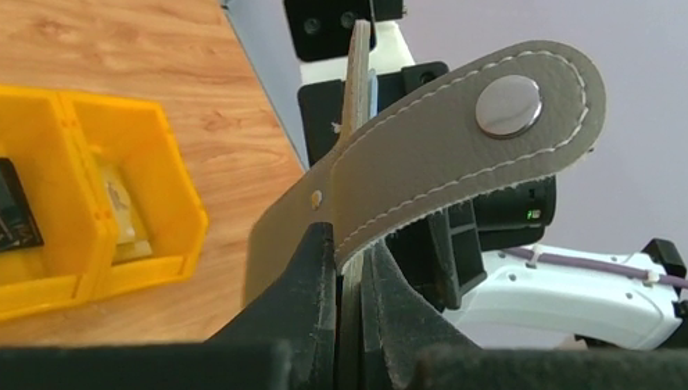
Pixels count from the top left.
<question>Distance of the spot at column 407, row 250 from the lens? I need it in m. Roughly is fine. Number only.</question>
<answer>0.27</answer>
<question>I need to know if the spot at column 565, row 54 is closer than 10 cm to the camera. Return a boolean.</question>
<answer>true</answer>
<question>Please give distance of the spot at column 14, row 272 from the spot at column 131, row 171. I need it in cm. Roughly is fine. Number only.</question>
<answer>17</answer>
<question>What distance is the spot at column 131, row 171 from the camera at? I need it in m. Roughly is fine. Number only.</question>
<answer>0.63</answer>
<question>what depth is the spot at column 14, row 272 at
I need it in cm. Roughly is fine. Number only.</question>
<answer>50</answer>
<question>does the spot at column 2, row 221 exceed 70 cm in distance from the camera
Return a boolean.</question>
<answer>false</answer>
